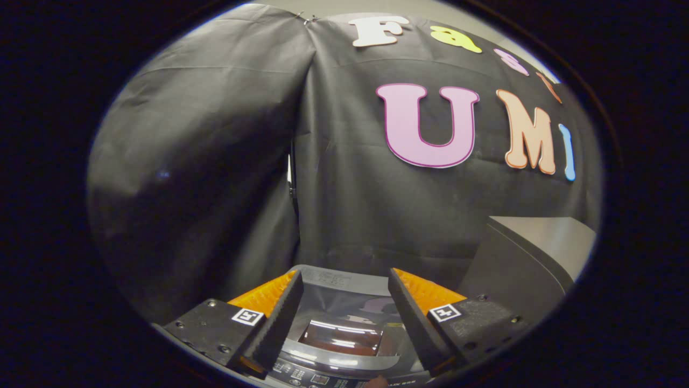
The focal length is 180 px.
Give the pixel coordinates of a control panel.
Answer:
(317, 374)

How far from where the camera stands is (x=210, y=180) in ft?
0.828

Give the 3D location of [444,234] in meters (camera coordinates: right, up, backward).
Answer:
(0.257, -0.103, -0.418)

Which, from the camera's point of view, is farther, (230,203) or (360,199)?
(360,199)

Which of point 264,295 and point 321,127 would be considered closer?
point 264,295

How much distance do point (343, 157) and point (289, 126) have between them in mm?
175

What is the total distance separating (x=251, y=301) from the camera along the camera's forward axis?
83mm

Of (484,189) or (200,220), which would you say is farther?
(484,189)

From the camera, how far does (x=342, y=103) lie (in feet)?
1.358

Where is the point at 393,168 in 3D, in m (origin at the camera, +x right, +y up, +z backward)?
(0.111, 0.094, -0.428)

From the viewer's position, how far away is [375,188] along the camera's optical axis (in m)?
0.442

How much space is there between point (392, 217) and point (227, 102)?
0.489m

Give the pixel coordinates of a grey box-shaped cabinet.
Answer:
(533, 253)

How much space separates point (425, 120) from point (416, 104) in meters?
0.055

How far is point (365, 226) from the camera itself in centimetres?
47.4

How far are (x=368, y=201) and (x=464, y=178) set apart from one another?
10.45 inches

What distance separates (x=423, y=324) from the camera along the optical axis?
6.4 centimetres

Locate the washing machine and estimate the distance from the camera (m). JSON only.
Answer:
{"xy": [328, 280], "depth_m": 0.363}

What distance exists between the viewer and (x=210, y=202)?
26.4cm

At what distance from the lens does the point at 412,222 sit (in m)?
0.433
